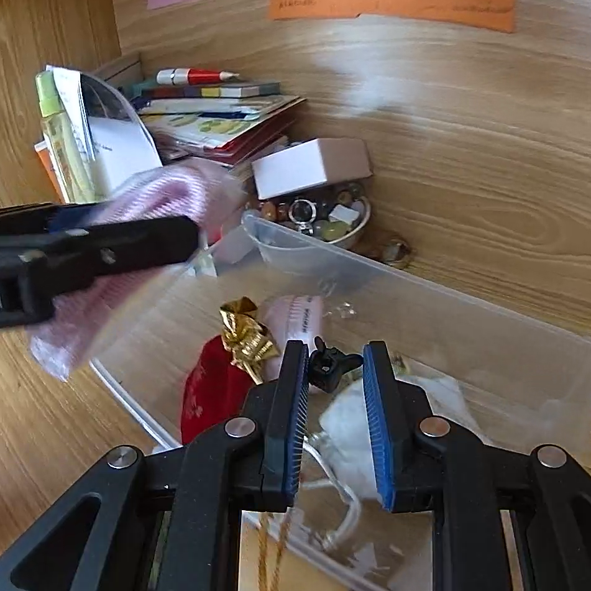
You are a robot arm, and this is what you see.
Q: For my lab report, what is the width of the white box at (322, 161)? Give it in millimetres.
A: It measures about 34 millimetres.
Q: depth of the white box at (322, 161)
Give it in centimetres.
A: Roughly 27.3 centimetres.
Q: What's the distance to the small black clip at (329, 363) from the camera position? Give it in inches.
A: Roughly 4.8 inches from the viewpoint.
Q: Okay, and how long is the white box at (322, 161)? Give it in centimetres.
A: It measures roughly 9.7 centimetres.
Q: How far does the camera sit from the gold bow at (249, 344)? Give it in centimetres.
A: Depth: 19.9 centimetres.
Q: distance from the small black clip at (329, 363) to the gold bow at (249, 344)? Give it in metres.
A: 0.089 metres
